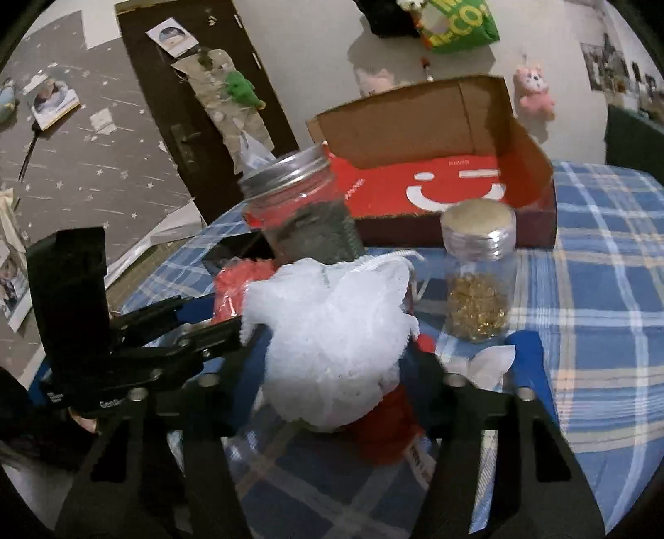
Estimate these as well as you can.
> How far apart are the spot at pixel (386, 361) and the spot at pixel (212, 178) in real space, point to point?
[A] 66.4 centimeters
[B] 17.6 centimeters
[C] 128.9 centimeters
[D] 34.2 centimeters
C
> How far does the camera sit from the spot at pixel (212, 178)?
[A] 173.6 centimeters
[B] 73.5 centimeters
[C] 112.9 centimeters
C
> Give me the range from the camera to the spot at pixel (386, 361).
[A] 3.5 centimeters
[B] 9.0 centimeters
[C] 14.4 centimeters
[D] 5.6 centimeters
B
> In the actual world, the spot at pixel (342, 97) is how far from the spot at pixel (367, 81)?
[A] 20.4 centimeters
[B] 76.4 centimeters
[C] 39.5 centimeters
A
